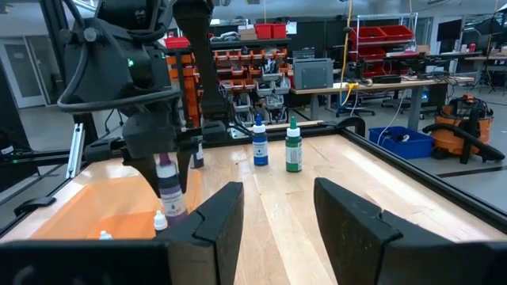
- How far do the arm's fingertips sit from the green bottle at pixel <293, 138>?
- Close to 0.424 metres.
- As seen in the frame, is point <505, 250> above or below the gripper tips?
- In the frame, point <505, 250> is below the gripper tips.
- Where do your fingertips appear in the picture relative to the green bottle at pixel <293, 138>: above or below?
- The fingertips appear below the green bottle at pixel <293, 138> in the picture.
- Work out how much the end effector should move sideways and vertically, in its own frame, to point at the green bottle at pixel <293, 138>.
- You'd move 0.067 metres right and 0.120 metres down.
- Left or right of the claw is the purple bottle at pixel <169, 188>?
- left
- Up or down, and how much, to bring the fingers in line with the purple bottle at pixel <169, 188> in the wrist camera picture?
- 0.116 metres down.
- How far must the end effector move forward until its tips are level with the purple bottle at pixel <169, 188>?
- Something like 0.196 metres.
